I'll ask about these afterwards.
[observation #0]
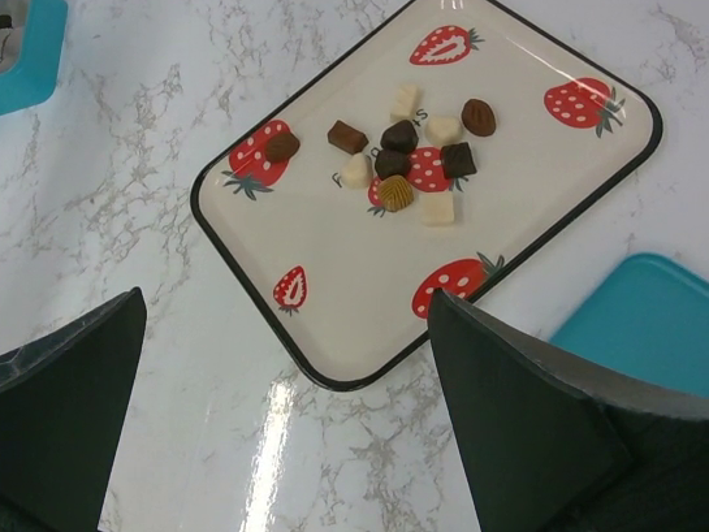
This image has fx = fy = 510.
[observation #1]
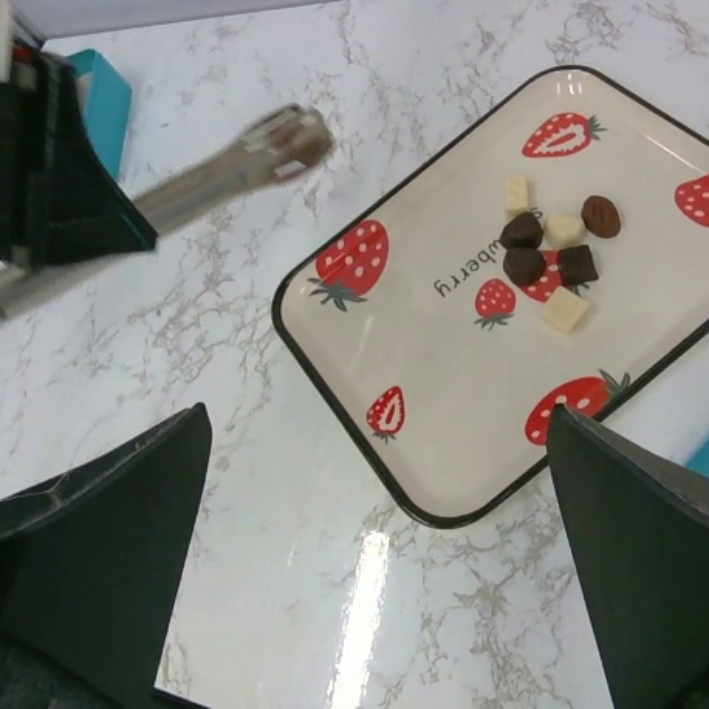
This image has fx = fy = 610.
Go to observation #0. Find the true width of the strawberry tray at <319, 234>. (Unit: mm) approximately 354 millimeters
